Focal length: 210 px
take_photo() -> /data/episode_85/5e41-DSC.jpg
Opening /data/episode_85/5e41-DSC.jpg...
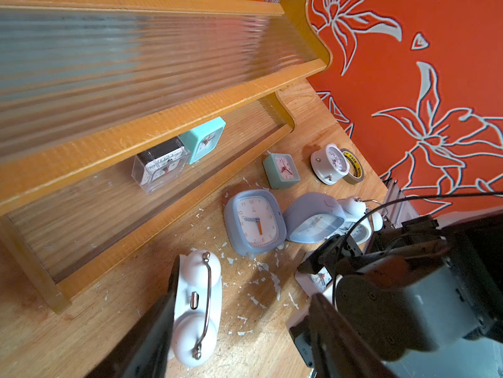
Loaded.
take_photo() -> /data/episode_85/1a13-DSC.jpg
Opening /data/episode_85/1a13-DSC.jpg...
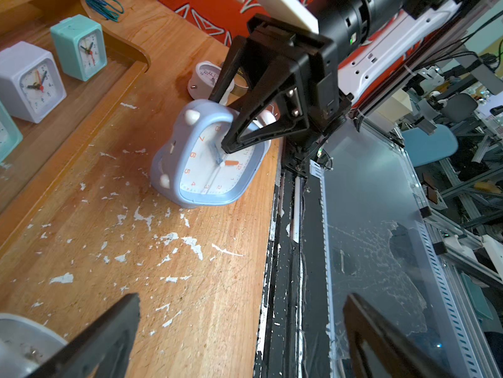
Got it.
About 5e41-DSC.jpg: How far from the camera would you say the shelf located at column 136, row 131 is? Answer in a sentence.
The z-distance from the camera to the shelf located at column 136, row 131 is 14.1 cm.
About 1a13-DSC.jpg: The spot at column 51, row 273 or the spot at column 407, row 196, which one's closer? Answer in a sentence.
Comparing how far the spot at column 407, row 196 and the spot at column 51, row 273 are from the camera, the nearer is the spot at column 51, row 273.
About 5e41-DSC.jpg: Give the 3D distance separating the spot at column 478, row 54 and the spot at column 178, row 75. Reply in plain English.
Straight-line distance, the spot at column 478, row 54 to the spot at column 178, row 75: 75.3 cm.
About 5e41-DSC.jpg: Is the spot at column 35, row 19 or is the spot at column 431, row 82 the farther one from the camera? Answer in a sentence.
Looking at the spot at column 35, row 19 and the spot at column 431, row 82, the one further back is the spot at column 431, row 82.
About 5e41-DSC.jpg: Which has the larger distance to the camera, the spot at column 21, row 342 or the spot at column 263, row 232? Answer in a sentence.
Checking the spot at column 21, row 342 against the spot at column 263, row 232, the farther from the camera turns out to be the spot at column 263, row 232.
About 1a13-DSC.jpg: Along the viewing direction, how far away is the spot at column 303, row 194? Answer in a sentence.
Relative to the camera, the spot at column 303, row 194 sits at a depth of 44.7 cm.
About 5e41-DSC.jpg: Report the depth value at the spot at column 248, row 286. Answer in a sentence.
The distance between the camera and the spot at column 248, row 286 comes out to 31.5 cm.
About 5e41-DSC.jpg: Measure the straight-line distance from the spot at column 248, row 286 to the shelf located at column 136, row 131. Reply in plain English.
Straight-line distance, the spot at column 248, row 286 to the shelf located at column 136, row 131: 25.5 cm.
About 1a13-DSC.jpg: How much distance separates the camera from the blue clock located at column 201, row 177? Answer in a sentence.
Relative to the camera, the blue clock located at column 201, row 177 sits at a depth of 23.4 cm.
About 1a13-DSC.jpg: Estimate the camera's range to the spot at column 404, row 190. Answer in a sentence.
The camera sees the spot at column 404, row 190 at a depth of 69.1 cm.
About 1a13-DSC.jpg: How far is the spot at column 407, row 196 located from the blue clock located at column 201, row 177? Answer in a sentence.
The spot at column 407, row 196 and the blue clock located at column 201, row 177 are 69.3 cm apart.
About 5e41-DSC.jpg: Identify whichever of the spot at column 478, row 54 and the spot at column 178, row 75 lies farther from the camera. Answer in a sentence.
Depth comparison of the spot at column 478, row 54 and the spot at column 178, row 75: the farther is the spot at column 478, row 54.
